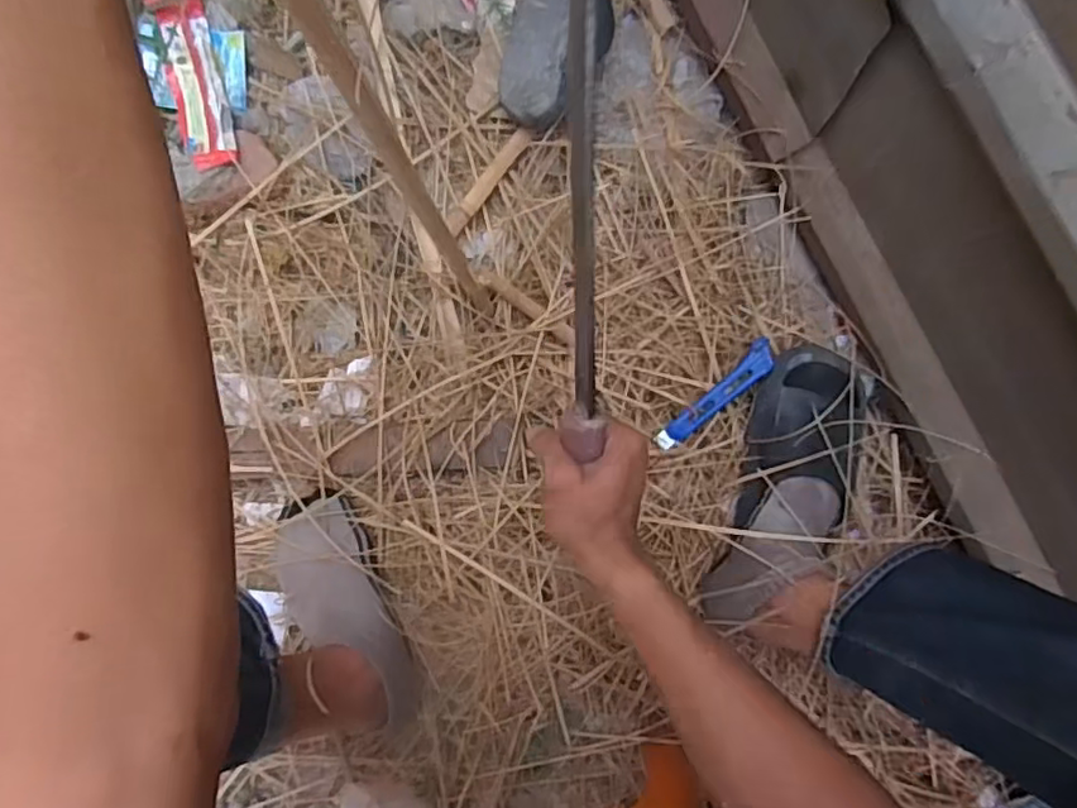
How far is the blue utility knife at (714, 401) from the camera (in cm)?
76.6
